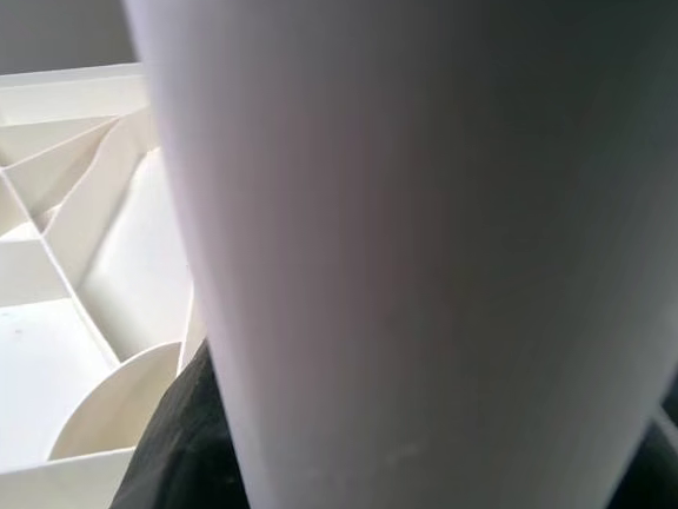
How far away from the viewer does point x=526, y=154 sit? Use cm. It's roughly 4.3 centimeters from the lens.
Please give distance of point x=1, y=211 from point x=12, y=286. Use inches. About 2.7 inches, straight-line.
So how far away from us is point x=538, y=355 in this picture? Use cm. Around 5.2 centimeters.
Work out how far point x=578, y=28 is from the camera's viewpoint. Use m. About 0.040 meters from the camera.
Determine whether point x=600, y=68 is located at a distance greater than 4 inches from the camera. no
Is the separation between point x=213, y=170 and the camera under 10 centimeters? yes
